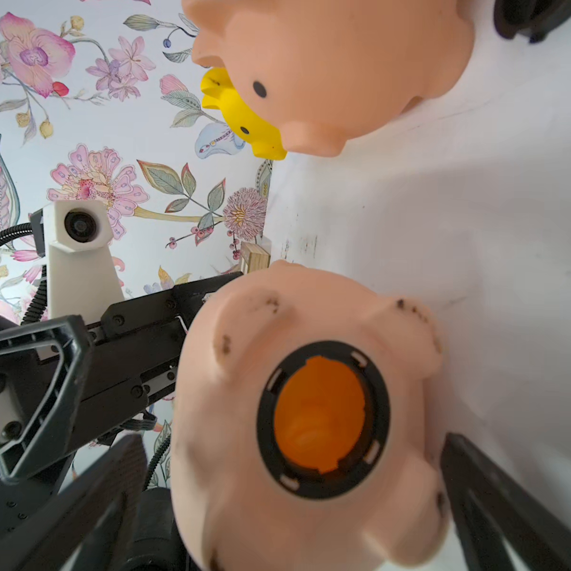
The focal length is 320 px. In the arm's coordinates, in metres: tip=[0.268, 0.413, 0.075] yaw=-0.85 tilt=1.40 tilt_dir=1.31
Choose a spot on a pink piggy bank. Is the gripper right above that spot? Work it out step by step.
Pink piggy bank: at (330, 64)
Going straight down, the gripper lands at: (292, 456)
Offset right in the picture ≈ 0.044 m
Offset up in the picture ≈ 0.113 m
Picture right, in the arm's axes = (cos(yaw), sin(yaw)) = (cos(-0.85), sin(-0.85)) = (0.660, -0.751)
Picture up, in the arm's axes = (-sin(yaw), cos(yaw)) = (0.751, 0.660)
Move = offset right × picture right + offset up × picture up = 0.044 × (0.660, -0.751) + 0.113 × (0.751, 0.660) = (0.114, 0.042) m
New position = tip + move = (0.268, 0.413) + (0.114, 0.042) = (0.382, 0.455) m
Distance to move = √(0.114² + 0.042²) = 0.121 m
Lined up (within 0.02 m)? 0.121 ≥ 0.02, so no
